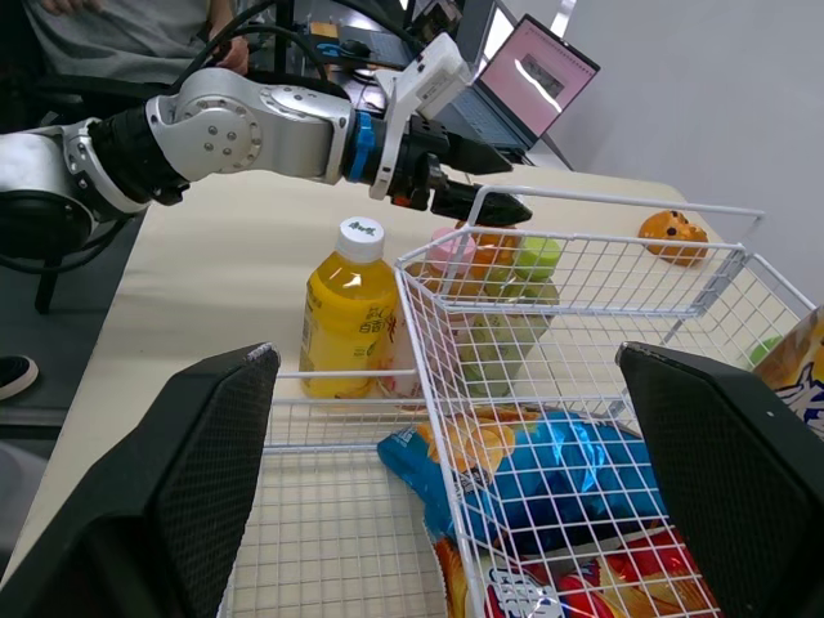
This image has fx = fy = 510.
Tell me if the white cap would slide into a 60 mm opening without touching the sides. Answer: Yep.
